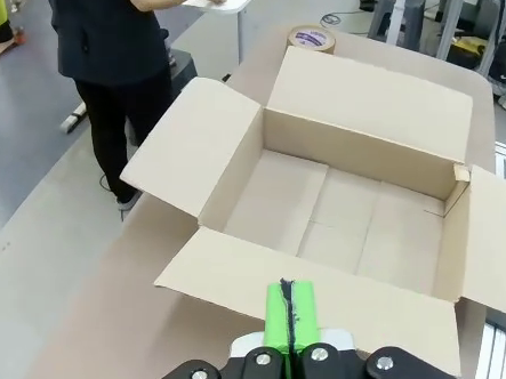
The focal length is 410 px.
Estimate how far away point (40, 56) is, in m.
2.452
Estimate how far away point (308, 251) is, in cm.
62.5
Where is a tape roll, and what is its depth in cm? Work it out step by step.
Location: (311, 37)
Edges: (289, 33), (335, 43)
Apparent span = √((335 − 289)² + (43 − 33)²) = 47 px
Real span ≈ 10.9 cm
Distance = focal length × real span ÷ apparent span = 410 × 10.9 ÷ 47 = 95.1 cm
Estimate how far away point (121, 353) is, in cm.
51.8
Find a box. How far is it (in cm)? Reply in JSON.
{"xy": [338, 185], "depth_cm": 70.6}
